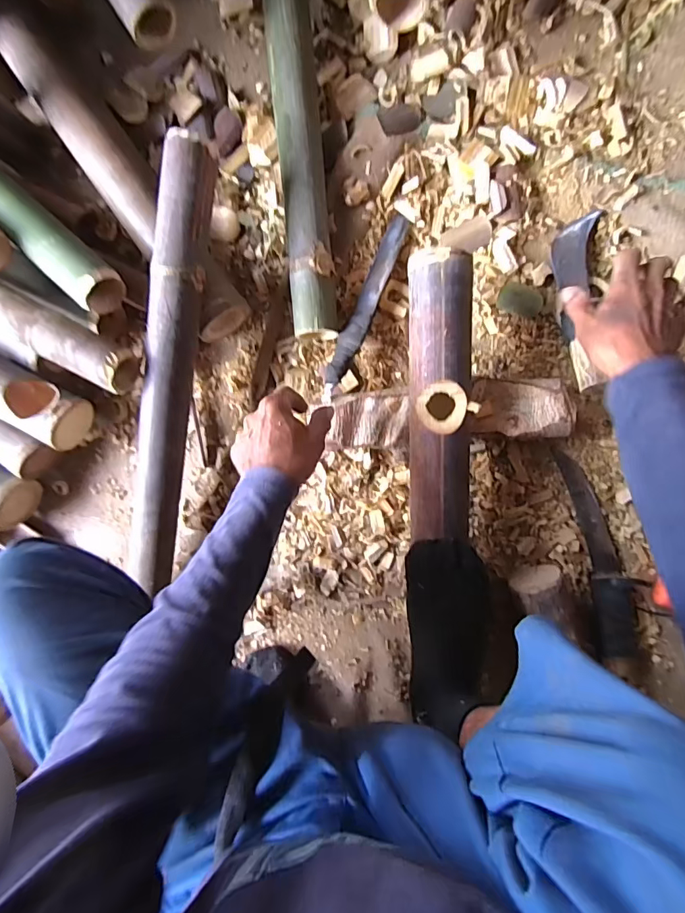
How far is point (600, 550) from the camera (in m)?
0.570
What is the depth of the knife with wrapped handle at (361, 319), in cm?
59.2
